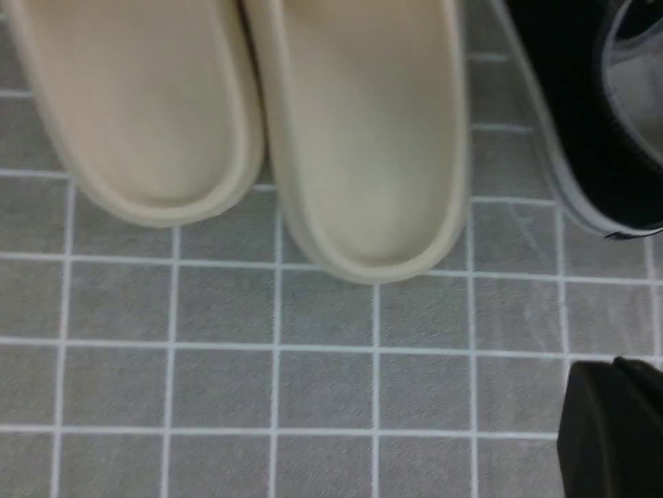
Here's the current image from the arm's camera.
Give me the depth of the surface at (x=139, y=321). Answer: 0.301 m
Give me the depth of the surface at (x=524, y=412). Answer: 0.303 m
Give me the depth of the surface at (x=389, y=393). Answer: 0.302 m
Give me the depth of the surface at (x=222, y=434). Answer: 0.295 m
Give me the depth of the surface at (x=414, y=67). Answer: 0.304 m
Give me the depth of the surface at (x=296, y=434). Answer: 0.297 m
